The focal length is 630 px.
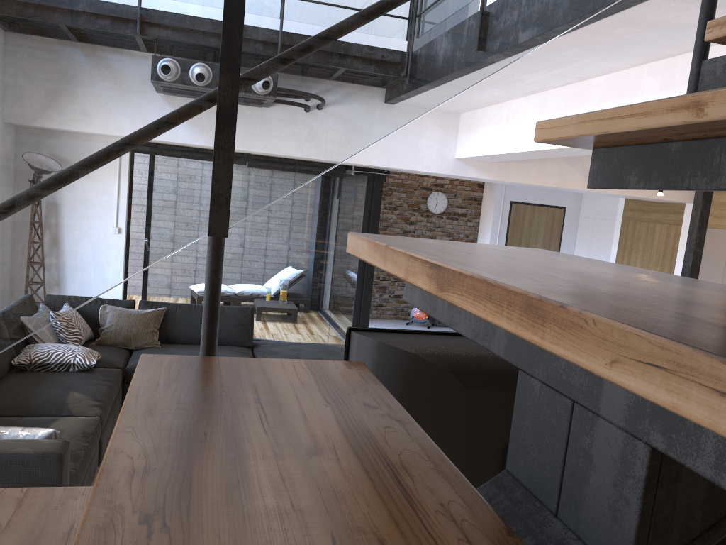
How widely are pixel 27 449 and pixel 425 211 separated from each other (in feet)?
27.1

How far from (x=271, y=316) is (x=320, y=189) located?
152cm

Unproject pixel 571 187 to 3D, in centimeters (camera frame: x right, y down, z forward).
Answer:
(226, -102, 680)

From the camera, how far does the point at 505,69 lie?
13.8 feet

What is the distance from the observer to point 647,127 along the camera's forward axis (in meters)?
0.69

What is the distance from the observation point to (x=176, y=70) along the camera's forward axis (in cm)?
85

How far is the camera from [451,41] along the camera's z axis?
932 mm

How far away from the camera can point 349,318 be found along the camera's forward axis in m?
7.03

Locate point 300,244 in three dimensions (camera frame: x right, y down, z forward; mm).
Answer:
(-686, -417, 6954)

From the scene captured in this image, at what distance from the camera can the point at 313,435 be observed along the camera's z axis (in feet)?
2.01

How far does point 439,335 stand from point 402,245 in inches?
12.6

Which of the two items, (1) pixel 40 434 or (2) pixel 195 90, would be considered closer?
(2) pixel 195 90

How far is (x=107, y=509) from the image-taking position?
439mm

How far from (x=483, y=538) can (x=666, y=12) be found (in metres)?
2.99

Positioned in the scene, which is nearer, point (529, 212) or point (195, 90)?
point (195, 90)

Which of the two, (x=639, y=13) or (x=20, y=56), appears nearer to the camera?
(x=20, y=56)

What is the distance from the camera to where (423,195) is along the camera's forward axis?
10.2 meters

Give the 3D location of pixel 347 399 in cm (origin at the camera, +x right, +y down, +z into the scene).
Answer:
(-2, 14, 73)

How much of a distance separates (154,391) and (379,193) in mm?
6225

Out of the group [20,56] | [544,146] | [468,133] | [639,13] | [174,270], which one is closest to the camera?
[20,56]

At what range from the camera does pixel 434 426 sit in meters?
0.94

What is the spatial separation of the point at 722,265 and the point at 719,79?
6.66m

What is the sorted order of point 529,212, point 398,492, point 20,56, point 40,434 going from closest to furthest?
1. point 398,492
2. point 20,56
3. point 40,434
4. point 529,212
